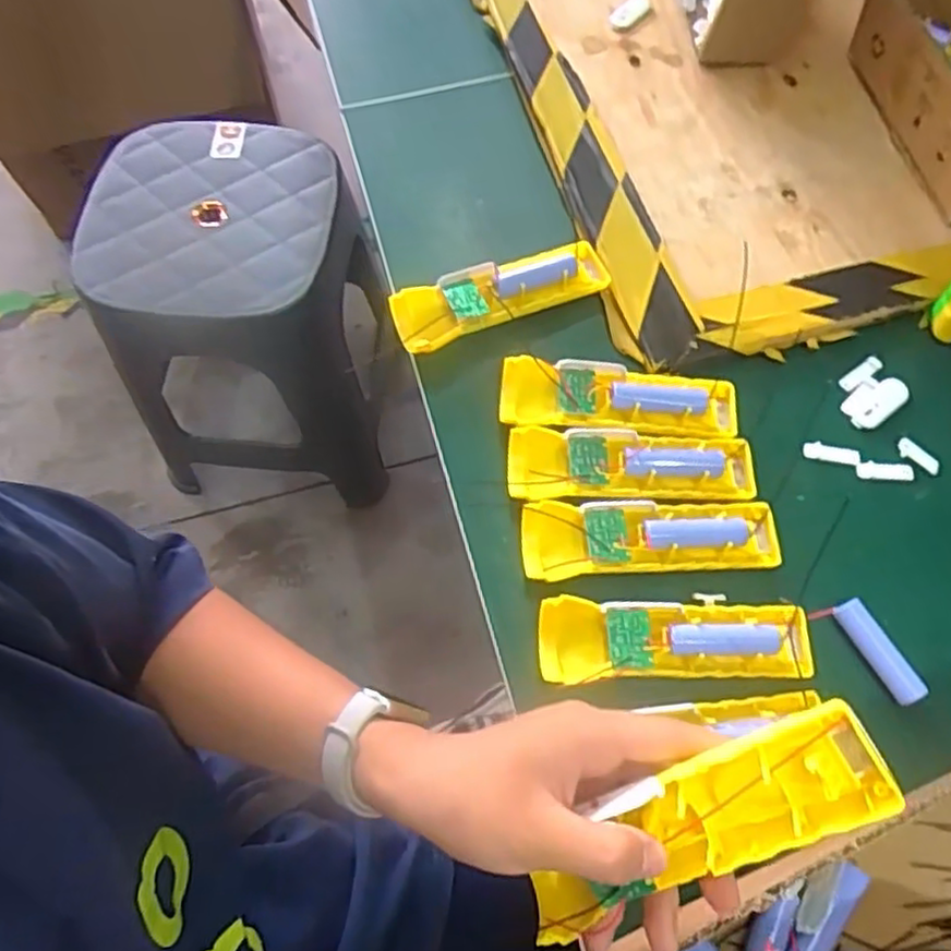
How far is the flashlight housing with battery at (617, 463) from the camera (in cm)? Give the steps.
Endpoints: (507, 463), (753, 463)
True size ≈ 16.7 cm
Size in pixels = 753 − 507 = 246 px
Focal length ≈ 740 px
Distance from the camera = focal length × true size ÷ size in pixels = 740 × 16.7 ÷ 246 = 50.2 cm
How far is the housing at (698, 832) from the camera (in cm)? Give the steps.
Endpoints: (531, 881), (877, 747)
True size ≈ 14.8 cm
Size in pixels = √((877 − 531)² + (881 − 747)²) = 371 px
Distance from the camera = focal length × true size ÷ size in pixels = 740 × 14.8 ÷ 371 = 29.5 cm
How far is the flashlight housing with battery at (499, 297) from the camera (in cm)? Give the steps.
Endpoints: (395, 328), (600, 259)
True size ≈ 16.2 cm
Size in pixels = √((600 − 395)² + (328 − 259)²) = 216 px
Distance from the camera = focal length × true size ÷ size in pixels = 740 × 16.2 ÷ 216 = 55.5 cm
